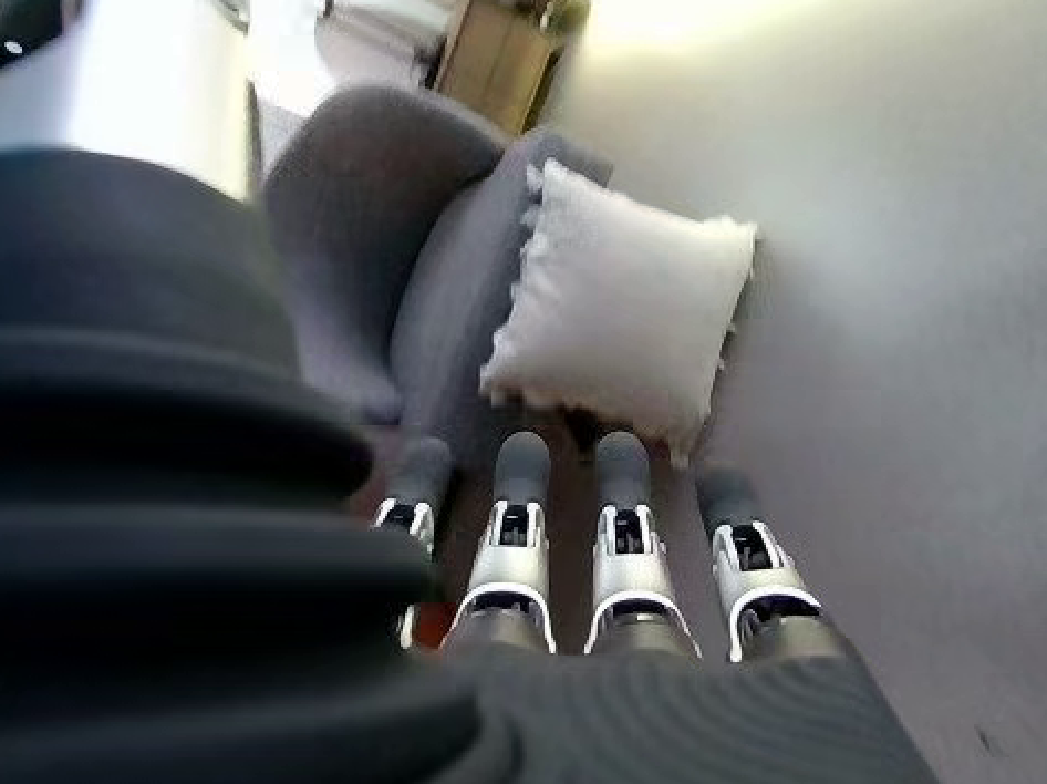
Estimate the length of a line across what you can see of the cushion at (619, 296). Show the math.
Actual size: about 36.3 cm
Opposite edges: (585, 408), (648, 207)
Size in pixels = sqrt((648 - 585)^2 + (408 - 207)^2) = 211 px
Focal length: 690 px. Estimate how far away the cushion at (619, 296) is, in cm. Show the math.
Depth = focal length * actual size / size in pixels = 690 * 36.3 / 211 = 118.7 cm
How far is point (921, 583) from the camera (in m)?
0.784
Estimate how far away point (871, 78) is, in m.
1.175
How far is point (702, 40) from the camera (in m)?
1.743
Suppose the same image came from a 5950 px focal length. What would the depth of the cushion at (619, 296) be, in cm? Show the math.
Depth = focal length * actual size / size in pixels = 5950 * 36.3 / 211 = 1023.6 cm
